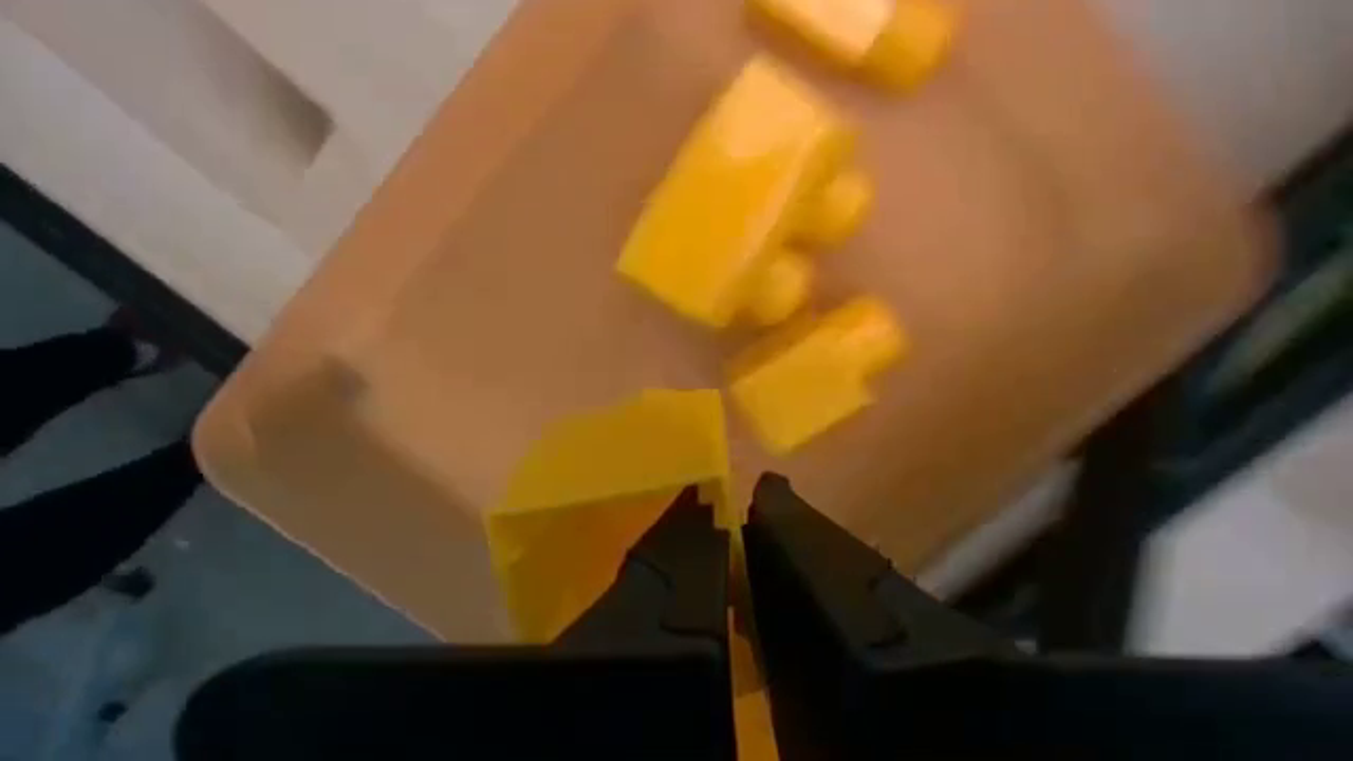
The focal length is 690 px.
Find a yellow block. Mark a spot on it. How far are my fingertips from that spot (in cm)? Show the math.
Where the fingertips would meet: pixel (741, 501), depth ≈ 10.9 cm
Yellow block: pixel (757, 197), depth ≈ 18.0 cm
Ahead = object depth - fingertip depth = 18.0 - 10.9 = 7.1 cm
Right of the fingertips ≈ 1.1 cm
Down from the fingertips ≈ -6.8 cm
Distance = √(ahead² + right² + down²) = √(7.1² + 1.1² + (-6.8)²) = 9.9 cm
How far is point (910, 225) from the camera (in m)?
0.24
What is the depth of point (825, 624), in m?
0.06
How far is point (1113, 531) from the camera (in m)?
0.27
